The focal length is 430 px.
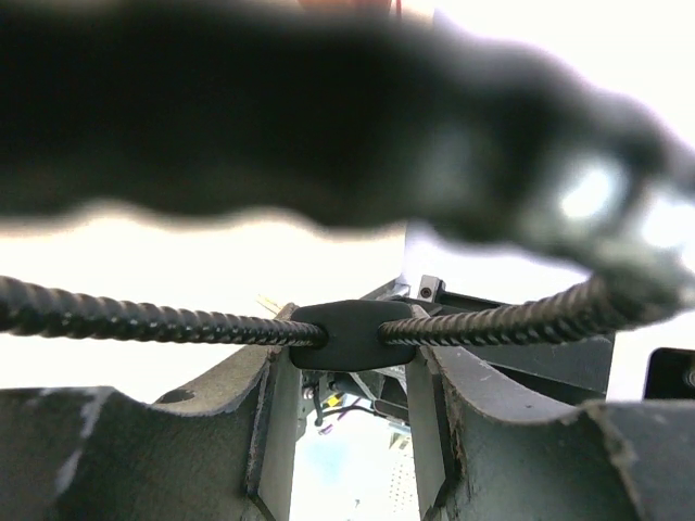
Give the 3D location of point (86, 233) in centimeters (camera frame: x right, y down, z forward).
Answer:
(-15.2, -1.6, 24.0)

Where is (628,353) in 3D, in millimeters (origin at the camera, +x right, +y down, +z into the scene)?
(427, 143, 651)

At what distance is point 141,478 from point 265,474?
4.4 cm

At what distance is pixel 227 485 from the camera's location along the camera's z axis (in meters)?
0.064

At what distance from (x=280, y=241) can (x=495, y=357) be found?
0.924 ft

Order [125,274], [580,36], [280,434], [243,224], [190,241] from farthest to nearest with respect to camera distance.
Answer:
[580,36] > [243,224] > [190,241] > [125,274] > [280,434]

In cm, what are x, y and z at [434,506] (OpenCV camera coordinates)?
(1.7, 5.2, 8.9)

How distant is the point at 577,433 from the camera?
0.039 meters

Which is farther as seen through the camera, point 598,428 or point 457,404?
point 457,404

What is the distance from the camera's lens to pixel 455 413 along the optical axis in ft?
0.237

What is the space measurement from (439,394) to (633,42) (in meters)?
0.761

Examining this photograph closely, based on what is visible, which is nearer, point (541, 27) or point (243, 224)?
point (243, 224)

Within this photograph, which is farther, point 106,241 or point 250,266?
point 250,266

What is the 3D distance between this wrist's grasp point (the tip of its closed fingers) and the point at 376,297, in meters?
0.565

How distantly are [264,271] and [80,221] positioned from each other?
185 millimetres

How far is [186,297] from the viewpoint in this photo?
0.320 m

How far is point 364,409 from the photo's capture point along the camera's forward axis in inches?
28.24

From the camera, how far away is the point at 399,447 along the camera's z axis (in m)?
0.955

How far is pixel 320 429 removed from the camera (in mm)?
580

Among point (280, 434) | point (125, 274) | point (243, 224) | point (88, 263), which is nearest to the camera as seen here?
point (280, 434)

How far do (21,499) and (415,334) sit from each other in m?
0.074

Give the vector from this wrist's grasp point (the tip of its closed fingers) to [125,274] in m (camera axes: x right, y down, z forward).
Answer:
(-0.146, -0.011, 0.120)

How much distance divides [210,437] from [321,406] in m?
0.538

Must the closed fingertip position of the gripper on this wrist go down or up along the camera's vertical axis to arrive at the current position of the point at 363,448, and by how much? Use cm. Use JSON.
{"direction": "down", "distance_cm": 33.0}

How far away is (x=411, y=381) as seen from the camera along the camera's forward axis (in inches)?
4.86

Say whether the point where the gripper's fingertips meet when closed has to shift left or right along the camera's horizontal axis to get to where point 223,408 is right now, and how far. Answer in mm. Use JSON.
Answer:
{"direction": "left", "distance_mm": 20}

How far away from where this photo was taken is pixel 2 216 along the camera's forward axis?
0.202 m
